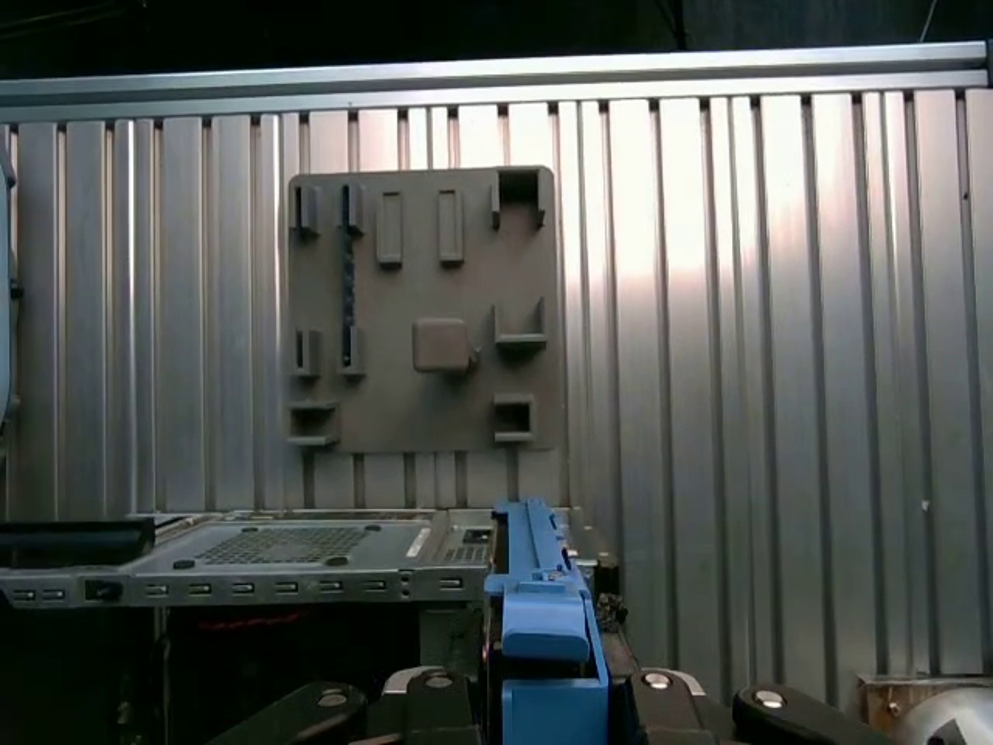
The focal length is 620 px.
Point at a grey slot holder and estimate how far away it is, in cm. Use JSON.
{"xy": [422, 272], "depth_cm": 46.7}
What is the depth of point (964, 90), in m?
0.47
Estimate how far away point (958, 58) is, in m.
0.47
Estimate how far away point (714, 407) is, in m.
0.47
